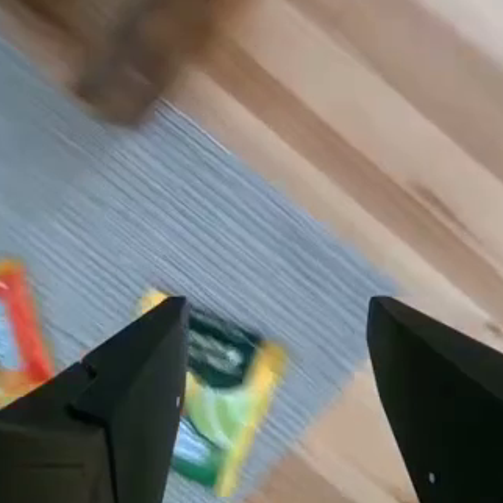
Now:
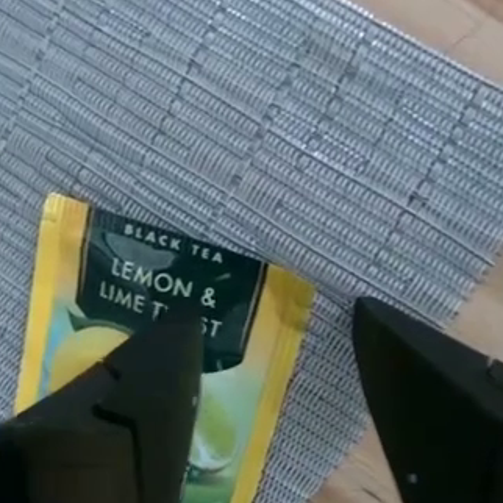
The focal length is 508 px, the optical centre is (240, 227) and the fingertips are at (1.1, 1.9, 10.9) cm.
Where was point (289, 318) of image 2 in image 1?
[273, 368]
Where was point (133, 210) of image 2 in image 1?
[198, 305]
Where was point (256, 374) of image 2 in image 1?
[252, 394]
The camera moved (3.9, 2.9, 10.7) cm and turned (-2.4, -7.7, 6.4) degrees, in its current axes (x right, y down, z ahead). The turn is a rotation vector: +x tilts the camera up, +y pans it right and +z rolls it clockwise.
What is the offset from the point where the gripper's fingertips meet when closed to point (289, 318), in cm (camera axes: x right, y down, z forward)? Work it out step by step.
Match in image 1: (273, 368)
Lens distortion: small
Without the rotation = (273, 368) rotated by (2.4, 7.7, -6.4) degrees = (356, 339)
Parallax in x = 356 - 289 = 67 px
Pixels from centre = 356 - 240 = 116 px
Depth = (focal length * move right - pixels from centre * move ahead) / parallax = (508 * 3.9 - 116 * 10.7) / 67 = (1981.2 - 1241.2) / 67 = 740 / 67 = 11.0 cm
Right of the camera = (x - centre x) * depth / focal length = (289 - 240) * 11.0 / 508 = 1.1 cm
Down from the camera = (y - centre y) * depth / focal length = (318 - 227) * 11.0 / 508 = 2.0 cm
From the fingertips = (right, down, depth) - fingertips = (1.1, 2.0, 11.0) - (1.1, 1.9, 10.9) = (0.0, 0.1, 0.1) cm
If I closed now, would that point be between the fingertips? yes
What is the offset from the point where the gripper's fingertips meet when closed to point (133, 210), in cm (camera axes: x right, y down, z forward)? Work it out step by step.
Match in image 1: (198, 305)
Lens distortion: small
Without the rotation = (198, 305) rotated by (2.4, 7.7, -6.4) degrees = (274, 284)
Parallax in x = 274 - 133 = 141 px
Pixels from centre = 274 - 240 = 34 px
Depth = (focal length * move right - pixels from centre * move ahead) / parallax = (508 * 3.9 - 34 * 10.7) / 141 = (1981.2 - 363.8) / 141 = 1617.4 / 141 = 11.5 cm
Right of the camera = (x - centre x) * depth / focal length = (133 - 240) * 11.5 / 508 = -2.4 cm
Down from the camera = (y - centre y) * depth / focal length = (210 - 227) * 11.5 / 508 = -0.4 cm
From the fingertips = (right, down, depth) - fingertips = (-2.4, -0.4, 11.5) - (1.1, 1.9, 10.9) = (-3.5, -2.3, 0.6) cm
If I closed now, would that point be between the fingertips? no
